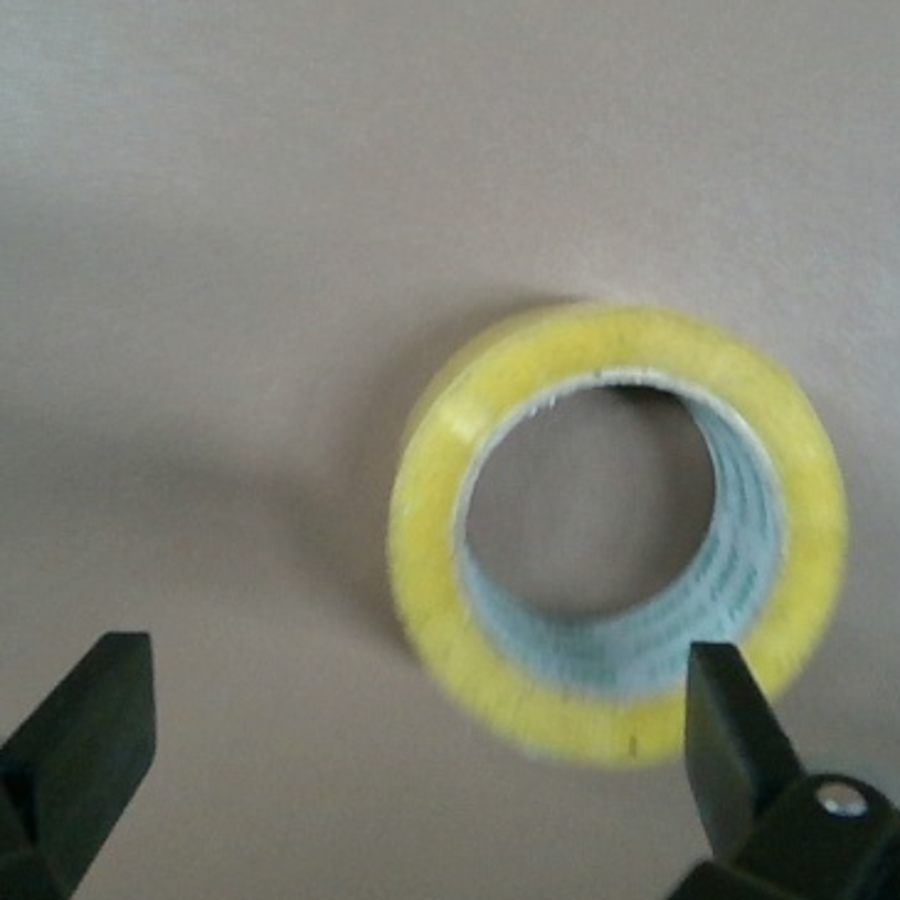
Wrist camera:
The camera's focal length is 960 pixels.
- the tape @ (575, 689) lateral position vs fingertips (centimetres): 3 to the right
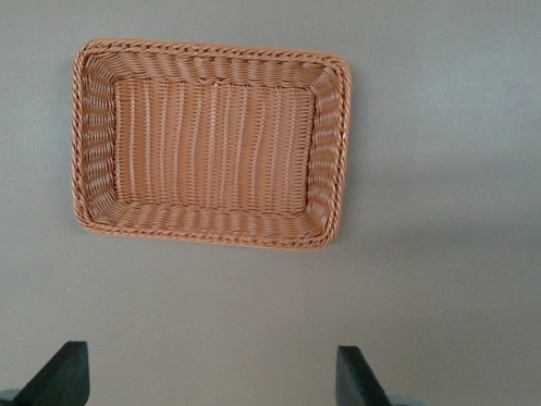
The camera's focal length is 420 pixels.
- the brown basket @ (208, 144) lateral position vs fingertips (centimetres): 3 to the left
